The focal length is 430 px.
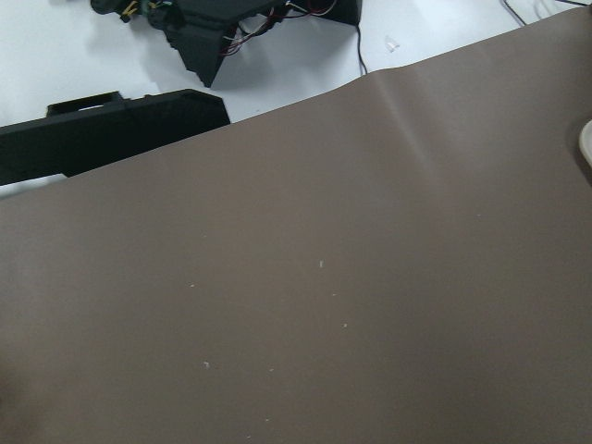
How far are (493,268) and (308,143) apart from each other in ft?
0.844

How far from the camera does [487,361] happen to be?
0.455 meters

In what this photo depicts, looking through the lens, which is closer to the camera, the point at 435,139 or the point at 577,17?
the point at 435,139

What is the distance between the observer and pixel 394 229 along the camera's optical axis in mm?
495

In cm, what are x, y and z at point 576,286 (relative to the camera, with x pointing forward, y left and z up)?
(47.2, -30.9, -6.8)

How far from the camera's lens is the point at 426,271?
0.481 metres

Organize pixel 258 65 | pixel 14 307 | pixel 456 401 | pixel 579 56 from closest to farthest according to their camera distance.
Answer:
pixel 456 401
pixel 14 307
pixel 579 56
pixel 258 65

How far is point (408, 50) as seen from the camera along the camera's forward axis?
0.675 metres

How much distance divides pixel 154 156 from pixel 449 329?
0.396 m

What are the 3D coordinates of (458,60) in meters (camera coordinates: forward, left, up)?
(0.550, -0.207, 0.210)

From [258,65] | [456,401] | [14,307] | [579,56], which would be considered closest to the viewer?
[456,401]

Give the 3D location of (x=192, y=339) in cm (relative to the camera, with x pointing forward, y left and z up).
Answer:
(47.0, 11.3, -12.6)

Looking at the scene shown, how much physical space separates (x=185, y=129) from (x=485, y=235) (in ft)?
1.268

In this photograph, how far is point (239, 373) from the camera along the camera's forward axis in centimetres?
45.9

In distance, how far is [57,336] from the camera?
475 mm

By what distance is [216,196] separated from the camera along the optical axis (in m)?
0.512

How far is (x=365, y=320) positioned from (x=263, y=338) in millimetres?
113

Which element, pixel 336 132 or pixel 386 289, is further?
pixel 336 132

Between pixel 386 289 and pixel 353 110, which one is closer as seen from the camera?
pixel 386 289

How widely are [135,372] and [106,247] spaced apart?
14.5 cm

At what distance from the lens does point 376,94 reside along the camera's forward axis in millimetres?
538

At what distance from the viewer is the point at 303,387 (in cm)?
45.4

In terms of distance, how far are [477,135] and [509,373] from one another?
274mm
